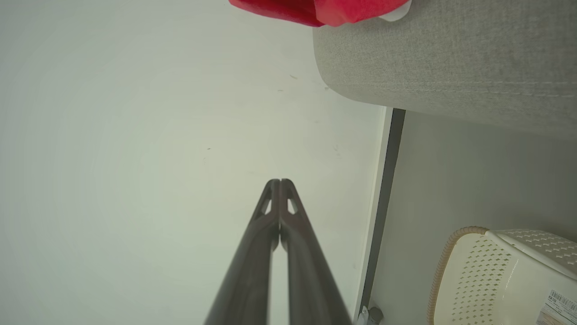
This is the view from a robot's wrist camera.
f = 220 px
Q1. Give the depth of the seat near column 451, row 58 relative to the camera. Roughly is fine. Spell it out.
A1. One hundred fifty millimetres

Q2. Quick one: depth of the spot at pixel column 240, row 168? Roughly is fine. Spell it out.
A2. Six hundred sixty-two millimetres

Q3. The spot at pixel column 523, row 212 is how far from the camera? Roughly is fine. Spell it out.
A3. Three hundred eighty-eight millimetres

